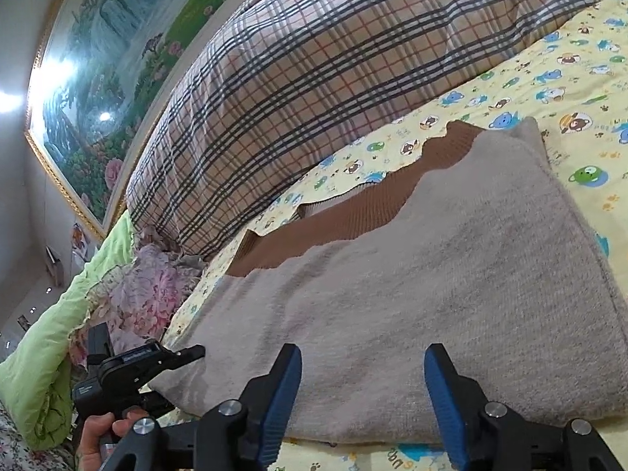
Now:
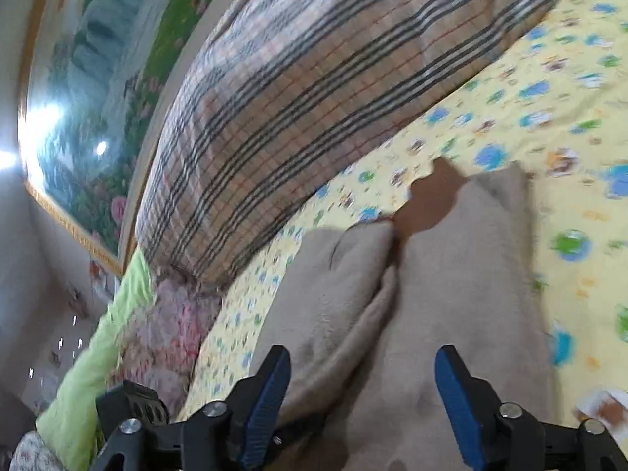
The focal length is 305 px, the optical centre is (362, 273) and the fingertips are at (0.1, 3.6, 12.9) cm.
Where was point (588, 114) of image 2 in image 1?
[597, 92]
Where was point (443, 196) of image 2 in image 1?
[459, 145]
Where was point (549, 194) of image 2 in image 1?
[564, 144]
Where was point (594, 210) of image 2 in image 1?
[608, 152]
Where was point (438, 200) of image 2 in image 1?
[453, 149]
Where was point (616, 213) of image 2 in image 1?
out of view
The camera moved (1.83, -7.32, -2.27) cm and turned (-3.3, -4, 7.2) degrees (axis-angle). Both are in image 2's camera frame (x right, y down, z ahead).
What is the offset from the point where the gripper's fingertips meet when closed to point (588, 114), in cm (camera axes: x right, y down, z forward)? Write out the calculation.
Match in image 1: (597, 92)
Lens distortion: too large to triangulate
Estimated depth ≈ 18.0 cm
Right of the camera ≈ 19.4 cm
Down from the camera ≈ -13.6 cm
From the fingertips = (right, down, depth) - fingertips = (19.4, -13.6, 18.0) - (0.1, 3.6, 12.9) = (19.3, -17.2, 5.1) cm
Between the fingers? no
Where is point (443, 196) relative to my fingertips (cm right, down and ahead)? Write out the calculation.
Match in image 1: (459, 145)
Lens distortion: too large to triangulate
Estimated depth ≈ 25.5 cm
Right of the camera ≈ 7.1 cm
Down from the camera ≈ -6.8 cm
From the fingertips = (right, down, depth) - fingertips = (7.1, -6.8, 25.5) - (0.1, 3.6, 12.9) = (7.0, -10.4, 12.6) cm
Between the fingers? no
